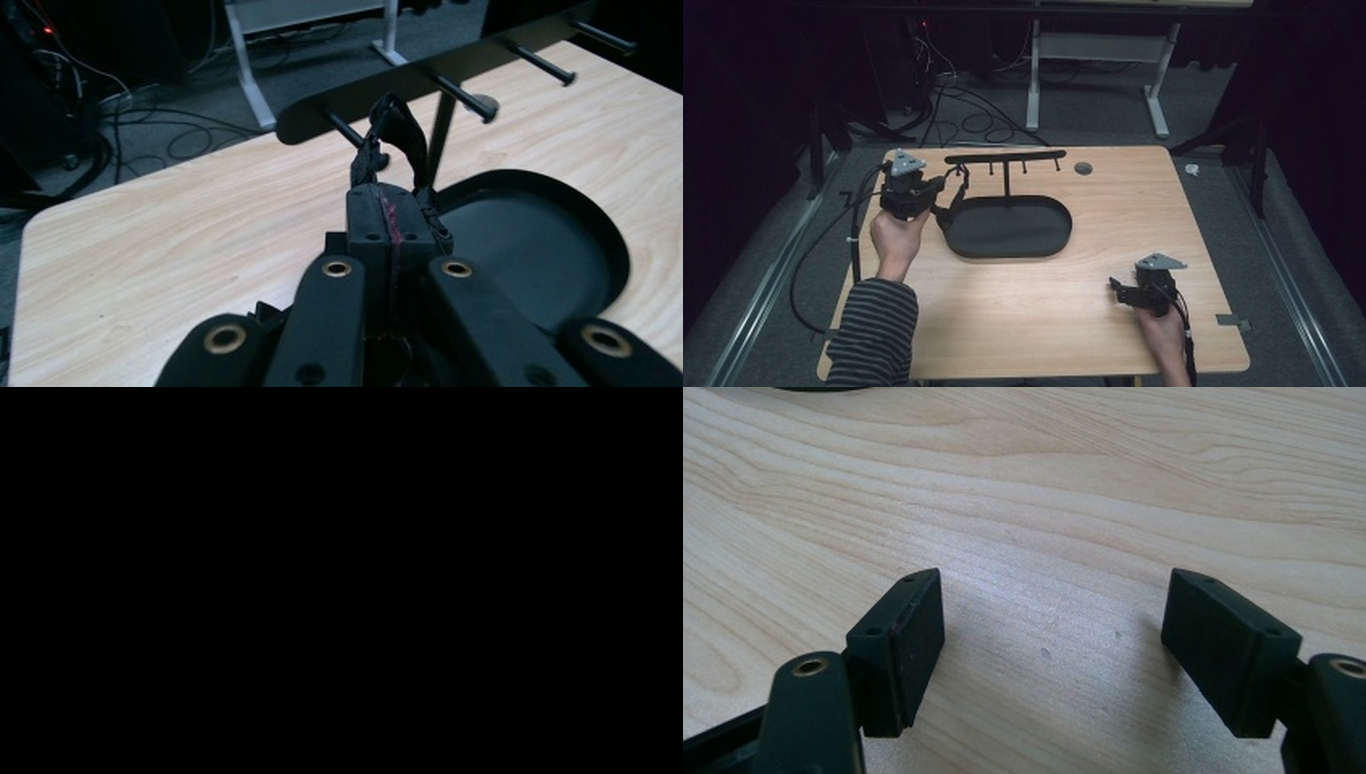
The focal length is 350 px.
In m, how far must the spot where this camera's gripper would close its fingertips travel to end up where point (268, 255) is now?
0.235

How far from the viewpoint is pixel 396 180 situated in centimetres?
38.8

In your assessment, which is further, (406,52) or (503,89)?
(406,52)

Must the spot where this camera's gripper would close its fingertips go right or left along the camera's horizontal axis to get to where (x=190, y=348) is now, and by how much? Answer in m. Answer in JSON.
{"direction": "left", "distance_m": 0.034}

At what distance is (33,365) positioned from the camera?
0.883 ft

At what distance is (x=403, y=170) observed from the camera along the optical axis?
0.398m

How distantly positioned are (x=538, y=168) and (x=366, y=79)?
31.7 cm

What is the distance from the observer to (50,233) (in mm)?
349

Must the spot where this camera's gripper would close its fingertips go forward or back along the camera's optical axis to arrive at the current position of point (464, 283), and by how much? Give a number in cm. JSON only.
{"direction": "back", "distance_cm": 4.6}

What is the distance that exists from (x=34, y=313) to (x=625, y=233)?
1.774ft

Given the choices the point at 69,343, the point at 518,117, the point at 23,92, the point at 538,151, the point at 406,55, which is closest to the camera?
the point at 69,343

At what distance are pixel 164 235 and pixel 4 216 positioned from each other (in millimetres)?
1182

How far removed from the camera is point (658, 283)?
0.301 metres

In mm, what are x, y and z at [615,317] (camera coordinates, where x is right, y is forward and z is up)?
(224, 283, -100)

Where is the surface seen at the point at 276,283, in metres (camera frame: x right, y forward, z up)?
(-0.058, 0.311, -0.079)

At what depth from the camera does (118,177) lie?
1.264 m

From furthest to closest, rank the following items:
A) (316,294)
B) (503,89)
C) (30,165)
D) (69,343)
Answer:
(30,165)
(503,89)
(69,343)
(316,294)

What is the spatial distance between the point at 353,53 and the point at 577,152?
1.592 meters

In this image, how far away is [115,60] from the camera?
1.516 meters

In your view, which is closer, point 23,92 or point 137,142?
point 23,92

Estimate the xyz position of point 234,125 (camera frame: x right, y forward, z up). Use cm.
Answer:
(-44.7, 145.3, 28.7)

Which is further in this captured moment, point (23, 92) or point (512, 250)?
point (23, 92)

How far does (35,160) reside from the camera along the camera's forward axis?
1229 mm

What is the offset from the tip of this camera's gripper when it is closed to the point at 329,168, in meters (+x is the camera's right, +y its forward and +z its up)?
(-0.024, 0.288, 0.037)

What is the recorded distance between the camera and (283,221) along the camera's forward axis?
35.4cm

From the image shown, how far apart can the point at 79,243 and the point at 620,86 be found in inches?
27.67

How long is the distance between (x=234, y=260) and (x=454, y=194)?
0.224 meters
